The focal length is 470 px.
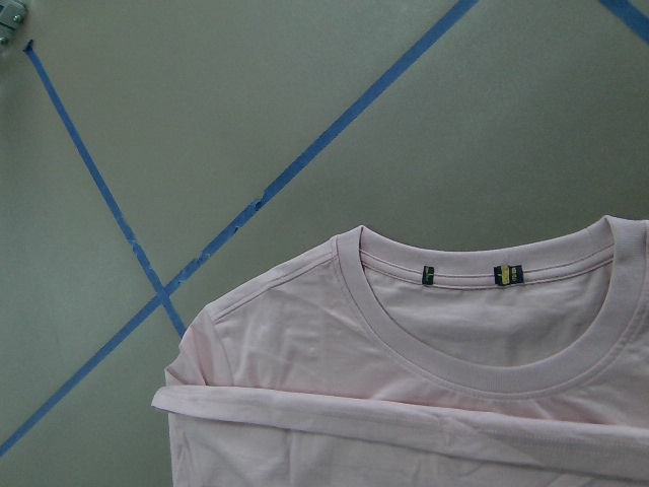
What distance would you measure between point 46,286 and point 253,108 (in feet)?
0.978

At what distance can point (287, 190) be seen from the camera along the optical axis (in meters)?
0.370

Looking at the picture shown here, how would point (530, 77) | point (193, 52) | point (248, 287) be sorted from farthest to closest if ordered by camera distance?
point (193, 52) → point (248, 287) → point (530, 77)

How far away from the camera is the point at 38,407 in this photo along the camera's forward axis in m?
0.483

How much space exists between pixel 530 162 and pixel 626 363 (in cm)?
13.0

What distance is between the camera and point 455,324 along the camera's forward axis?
308 millimetres

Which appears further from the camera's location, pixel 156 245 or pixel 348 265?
pixel 156 245

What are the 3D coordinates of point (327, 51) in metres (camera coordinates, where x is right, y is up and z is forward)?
(0.001, 0.147, 0.362)

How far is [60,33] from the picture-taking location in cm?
50.6

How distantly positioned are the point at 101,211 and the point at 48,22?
9.32 inches

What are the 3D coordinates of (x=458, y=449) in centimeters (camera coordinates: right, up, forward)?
(8.6, -13.4, 30.3)

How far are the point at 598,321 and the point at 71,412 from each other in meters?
0.467

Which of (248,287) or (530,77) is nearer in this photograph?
(530,77)

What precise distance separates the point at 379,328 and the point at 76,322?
0.317 metres

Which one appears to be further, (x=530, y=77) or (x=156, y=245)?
(x=156, y=245)

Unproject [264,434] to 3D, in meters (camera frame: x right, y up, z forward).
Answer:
(-0.048, -0.150, 0.366)

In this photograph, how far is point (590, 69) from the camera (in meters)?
0.284

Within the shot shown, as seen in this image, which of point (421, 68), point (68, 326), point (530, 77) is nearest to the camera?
point (530, 77)

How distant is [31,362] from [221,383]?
0.247 metres

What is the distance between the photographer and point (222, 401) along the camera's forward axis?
1.262ft

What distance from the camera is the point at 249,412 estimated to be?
0.372 m

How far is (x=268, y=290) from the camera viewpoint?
14.64 inches

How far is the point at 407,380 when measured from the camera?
32.0cm
